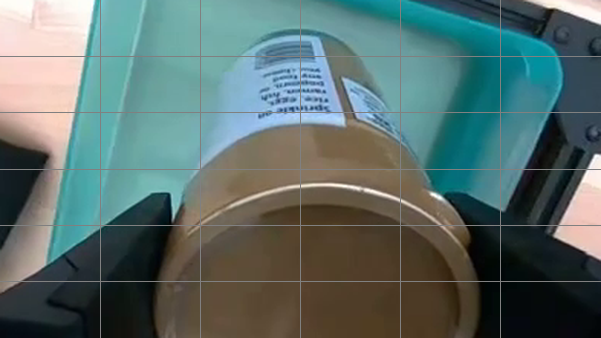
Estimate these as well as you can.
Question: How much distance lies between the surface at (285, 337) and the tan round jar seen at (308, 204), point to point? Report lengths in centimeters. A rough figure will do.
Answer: Approximately 3 cm.

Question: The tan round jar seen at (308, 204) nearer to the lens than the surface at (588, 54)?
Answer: Yes

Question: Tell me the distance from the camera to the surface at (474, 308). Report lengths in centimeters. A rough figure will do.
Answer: Somewhere near 9 cm.

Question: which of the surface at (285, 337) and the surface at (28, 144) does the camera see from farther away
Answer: It would be the surface at (28, 144).

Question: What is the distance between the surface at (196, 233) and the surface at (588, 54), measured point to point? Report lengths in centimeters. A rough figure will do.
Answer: It comes to 25 cm.

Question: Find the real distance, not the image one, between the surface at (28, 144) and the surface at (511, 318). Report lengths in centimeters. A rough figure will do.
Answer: ~24 cm

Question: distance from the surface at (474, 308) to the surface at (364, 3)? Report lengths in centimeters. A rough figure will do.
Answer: approx 18 cm

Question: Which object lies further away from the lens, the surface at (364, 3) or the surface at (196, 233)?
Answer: The surface at (364, 3) sits farther back.

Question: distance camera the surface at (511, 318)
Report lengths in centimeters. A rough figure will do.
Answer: Maybe 8 cm.

